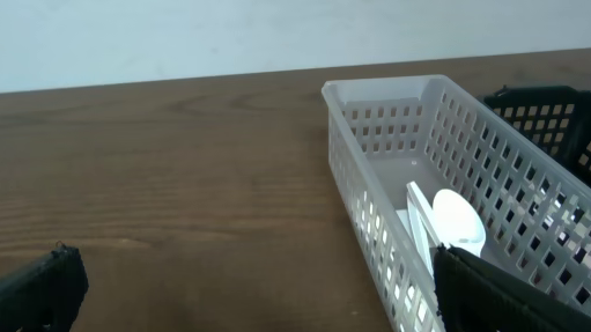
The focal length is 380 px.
What's the along-axis gap between the gripper tips and the white basket at (x=390, y=146)? Roughly is fine. Say it as you would aloud. twenty-nine centimetres
Which direction and how far sideways to align the fingertips with the white basket at (x=390, y=146)? Roughly is fine. Say it as you would aloud. right: fifteen centimetres
